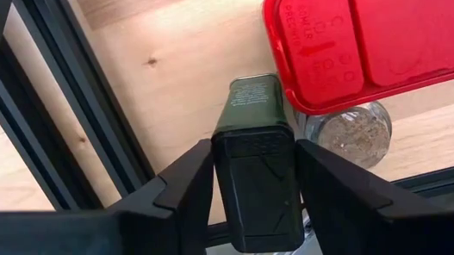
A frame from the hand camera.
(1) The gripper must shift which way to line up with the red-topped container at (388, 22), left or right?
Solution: Right
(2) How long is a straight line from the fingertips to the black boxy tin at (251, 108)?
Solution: 19 mm
